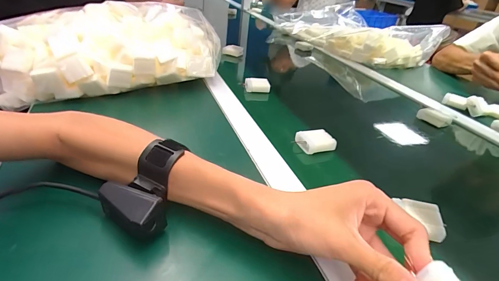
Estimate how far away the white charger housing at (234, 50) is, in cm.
81.2
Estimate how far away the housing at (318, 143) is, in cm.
43.8
